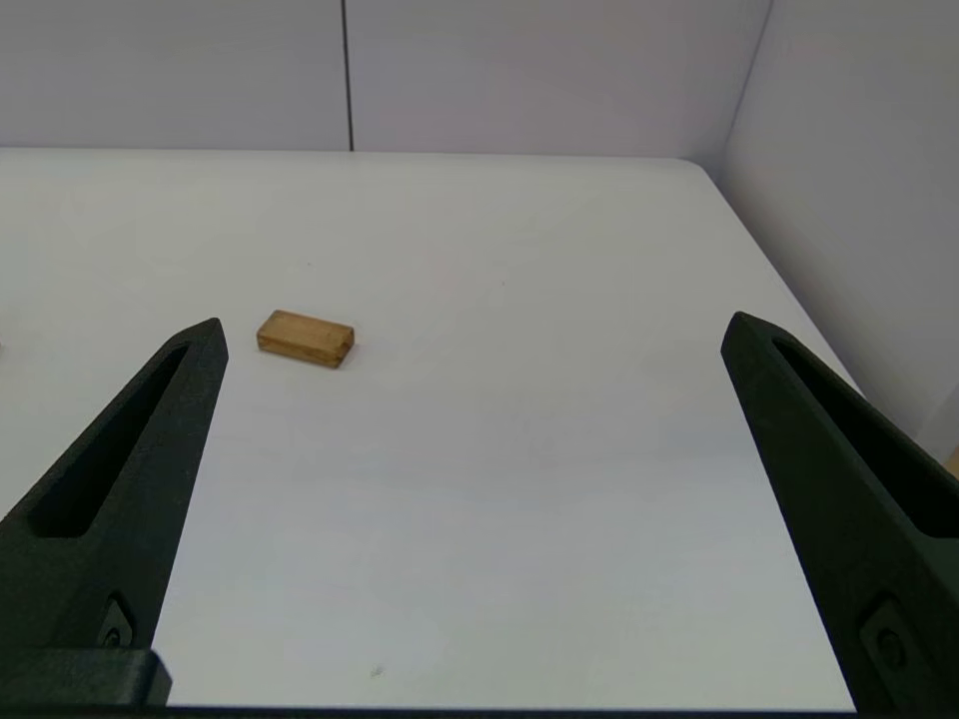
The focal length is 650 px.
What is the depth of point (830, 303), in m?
0.471
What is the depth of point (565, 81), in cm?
60.3
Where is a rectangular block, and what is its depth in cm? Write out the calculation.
Location: (294, 336)
Opposite edges: (260, 327), (349, 349)
Apparent size = sqrt((349 - 260)^2 + (349 - 327)^2) = 92 px
True size ≈ 5.9 cm
Distance from the camera = focal length * true size / apparent size = 650 * 5.9 / 92 = 41.7 cm
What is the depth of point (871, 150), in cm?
43.2
